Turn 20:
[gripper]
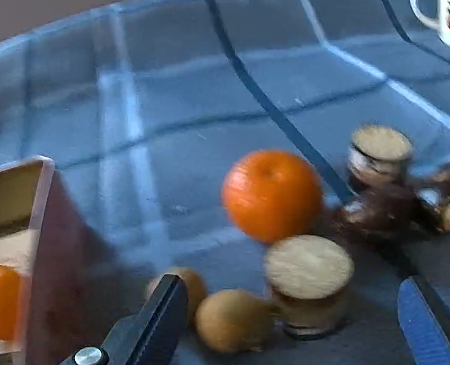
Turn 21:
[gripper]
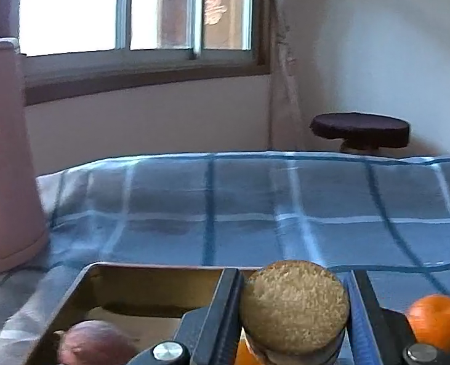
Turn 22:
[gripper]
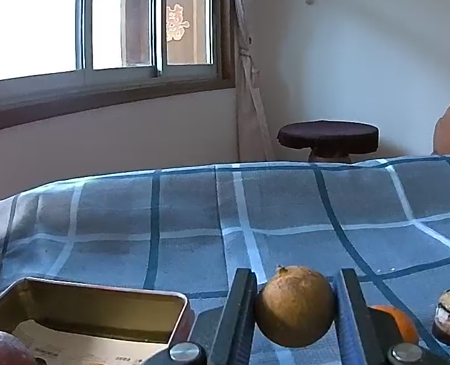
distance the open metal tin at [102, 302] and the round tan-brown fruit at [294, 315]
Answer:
~7.7 inches
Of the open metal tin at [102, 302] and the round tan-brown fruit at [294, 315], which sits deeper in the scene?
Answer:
the open metal tin
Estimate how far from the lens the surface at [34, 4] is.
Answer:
~46.9 inches
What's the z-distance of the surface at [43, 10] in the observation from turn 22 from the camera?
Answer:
~48.8 inches
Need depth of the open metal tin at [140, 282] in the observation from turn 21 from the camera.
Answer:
~10.9 inches
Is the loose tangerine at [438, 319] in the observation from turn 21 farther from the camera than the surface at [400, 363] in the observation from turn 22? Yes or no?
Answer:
yes
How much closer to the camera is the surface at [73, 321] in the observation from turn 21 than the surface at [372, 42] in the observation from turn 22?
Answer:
80.6 inches
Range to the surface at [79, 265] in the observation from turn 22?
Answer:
~14.6 inches
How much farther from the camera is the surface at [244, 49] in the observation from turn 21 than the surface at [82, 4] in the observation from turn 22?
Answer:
38.1 inches
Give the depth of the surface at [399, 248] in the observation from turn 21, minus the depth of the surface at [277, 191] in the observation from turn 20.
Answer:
7.7 inches
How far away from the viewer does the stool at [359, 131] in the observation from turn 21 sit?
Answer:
~80.5 inches
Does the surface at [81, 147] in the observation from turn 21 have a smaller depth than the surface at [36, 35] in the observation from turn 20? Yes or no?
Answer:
no
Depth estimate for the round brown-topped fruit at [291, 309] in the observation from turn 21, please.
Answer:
~4.1 inches
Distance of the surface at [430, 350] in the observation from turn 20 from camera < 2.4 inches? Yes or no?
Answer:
no
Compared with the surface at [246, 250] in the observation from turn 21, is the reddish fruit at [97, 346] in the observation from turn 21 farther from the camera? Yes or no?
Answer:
no
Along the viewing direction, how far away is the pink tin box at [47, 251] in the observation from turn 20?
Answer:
~5.8 inches
